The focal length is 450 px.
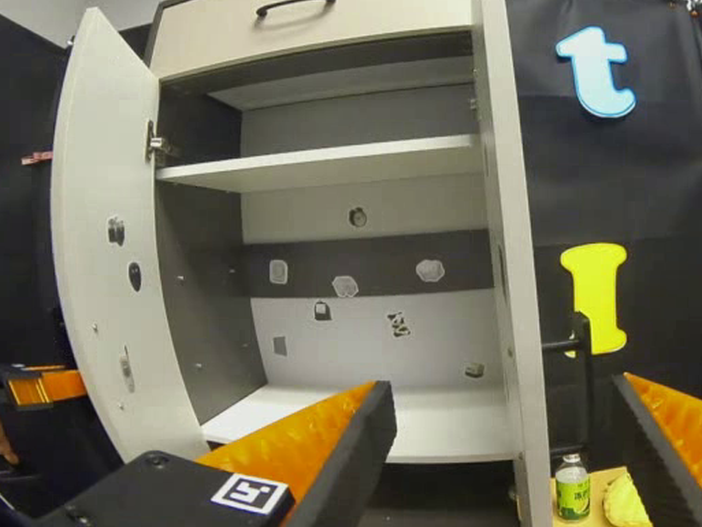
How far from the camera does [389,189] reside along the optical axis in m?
0.77

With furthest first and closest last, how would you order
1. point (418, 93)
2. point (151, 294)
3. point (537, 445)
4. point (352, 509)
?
point (418, 93) > point (151, 294) > point (537, 445) > point (352, 509)

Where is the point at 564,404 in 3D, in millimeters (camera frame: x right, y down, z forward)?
(472, 406, 917)

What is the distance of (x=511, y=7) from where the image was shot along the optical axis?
0.88 m

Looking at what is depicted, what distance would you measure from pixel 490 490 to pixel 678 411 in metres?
0.66

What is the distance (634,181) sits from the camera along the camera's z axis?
84.4cm

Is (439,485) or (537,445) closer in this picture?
(537,445)

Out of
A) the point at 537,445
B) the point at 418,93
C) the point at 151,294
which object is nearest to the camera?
the point at 537,445

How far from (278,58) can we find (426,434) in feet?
2.00

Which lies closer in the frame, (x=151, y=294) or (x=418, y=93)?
(x=151, y=294)

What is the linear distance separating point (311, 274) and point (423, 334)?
0.24m

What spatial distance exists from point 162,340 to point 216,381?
0.583 ft

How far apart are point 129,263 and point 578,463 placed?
28.43 inches

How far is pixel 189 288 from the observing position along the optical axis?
64.9cm

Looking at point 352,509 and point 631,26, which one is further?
point 631,26

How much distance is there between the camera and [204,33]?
511 millimetres

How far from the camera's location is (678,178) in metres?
0.82

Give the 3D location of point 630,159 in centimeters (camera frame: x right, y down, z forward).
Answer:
(64.3, -26.4, 84.1)

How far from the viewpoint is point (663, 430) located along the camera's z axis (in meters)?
0.09

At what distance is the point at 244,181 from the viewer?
635 mm

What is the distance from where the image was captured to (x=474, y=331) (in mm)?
770

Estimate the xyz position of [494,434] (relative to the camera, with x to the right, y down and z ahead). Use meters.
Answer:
(0.178, 0.281, 0.556)

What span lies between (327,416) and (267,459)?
3.3 centimetres
